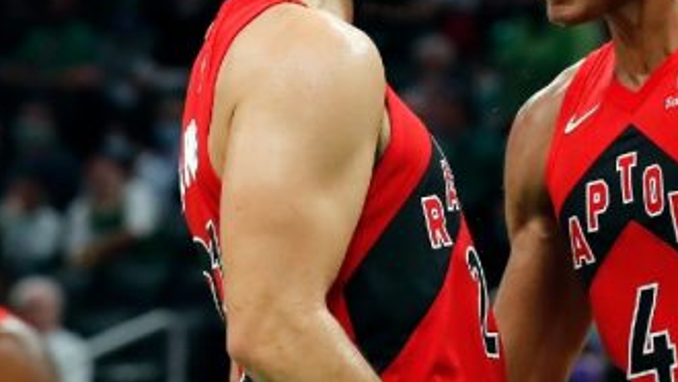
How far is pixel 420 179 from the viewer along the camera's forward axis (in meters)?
4.21

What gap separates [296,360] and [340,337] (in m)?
0.08

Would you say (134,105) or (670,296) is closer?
(670,296)

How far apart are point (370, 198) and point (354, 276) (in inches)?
5.2

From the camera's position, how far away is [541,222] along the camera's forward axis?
16.1 ft

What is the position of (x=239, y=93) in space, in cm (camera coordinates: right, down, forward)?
(-16, -16, 406)

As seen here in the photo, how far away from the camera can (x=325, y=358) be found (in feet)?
12.9

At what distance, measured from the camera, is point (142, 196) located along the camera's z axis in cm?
1443

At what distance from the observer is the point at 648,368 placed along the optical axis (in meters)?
4.51

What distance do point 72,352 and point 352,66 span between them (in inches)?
344

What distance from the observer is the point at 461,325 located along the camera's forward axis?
4.23m

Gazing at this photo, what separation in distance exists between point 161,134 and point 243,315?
445 inches

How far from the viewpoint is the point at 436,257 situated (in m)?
4.21

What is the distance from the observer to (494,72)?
14.1 metres

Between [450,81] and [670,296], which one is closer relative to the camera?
[670,296]

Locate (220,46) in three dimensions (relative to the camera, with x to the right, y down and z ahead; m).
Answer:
(-0.19, -0.24, 4.18)

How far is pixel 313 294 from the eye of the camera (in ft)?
13.0

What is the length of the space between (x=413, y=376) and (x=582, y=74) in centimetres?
95

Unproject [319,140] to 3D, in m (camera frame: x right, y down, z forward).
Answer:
(-0.03, -0.08, 3.97)

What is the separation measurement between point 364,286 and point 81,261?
10.3 meters

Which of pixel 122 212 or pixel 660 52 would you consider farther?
pixel 122 212
